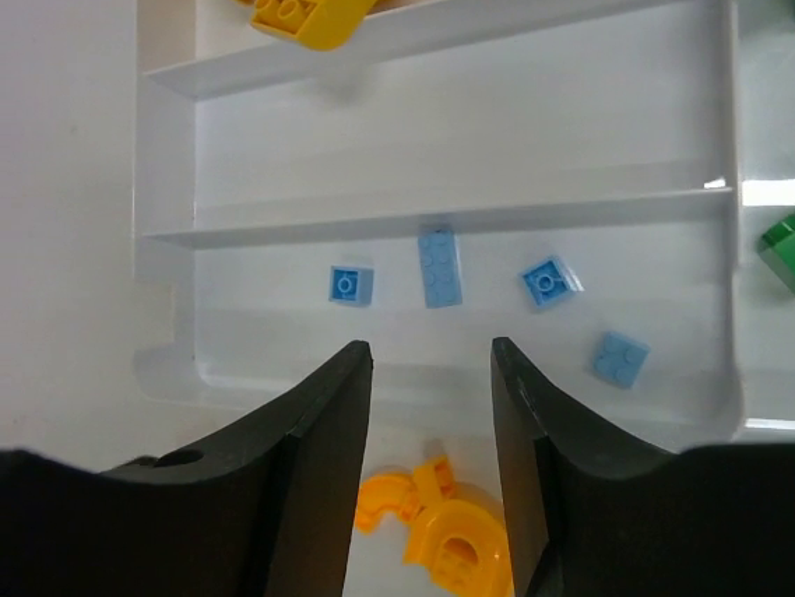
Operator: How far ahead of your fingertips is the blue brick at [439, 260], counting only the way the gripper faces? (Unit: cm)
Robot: The blue brick at [439, 260]: 7.5 centimeters.
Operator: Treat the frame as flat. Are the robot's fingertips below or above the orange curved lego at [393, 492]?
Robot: In the frame, the robot's fingertips are above the orange curved lego at [393, 492].
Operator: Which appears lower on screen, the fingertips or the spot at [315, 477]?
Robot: The spot at [315, 477] is lower in the picture.
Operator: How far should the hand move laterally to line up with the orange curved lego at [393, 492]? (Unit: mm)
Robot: Roughly 20 millimeters left for the orange curved lego at [393, 492].
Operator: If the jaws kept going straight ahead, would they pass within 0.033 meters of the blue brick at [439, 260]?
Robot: no
